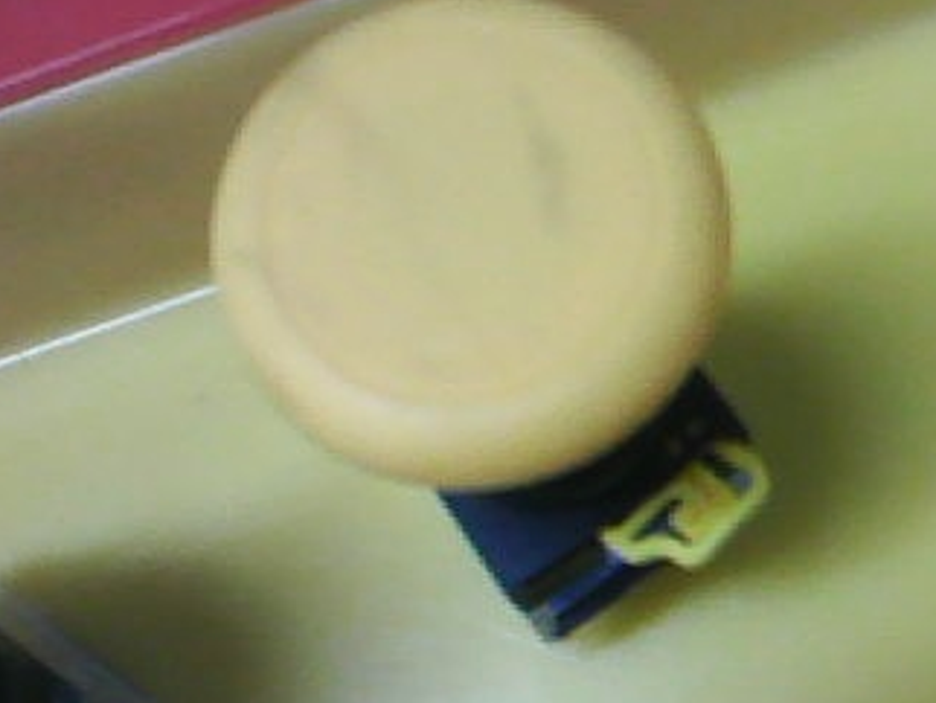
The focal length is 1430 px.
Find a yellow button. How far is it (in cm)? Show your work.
Position in the image: (472, 228)
Endpoints: (269, 376), (685, 99)
Size in pixels = sqrt((685 - 269)**2 + (376 - 99)**2) = 500 px
Actual size ~ 3.7 cm
Depth = focal length * actual size / size in pixels = 1430 * 3.7 / 500 = 10.6 cm
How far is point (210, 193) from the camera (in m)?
0.172
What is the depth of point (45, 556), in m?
0.175
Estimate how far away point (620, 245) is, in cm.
10.3
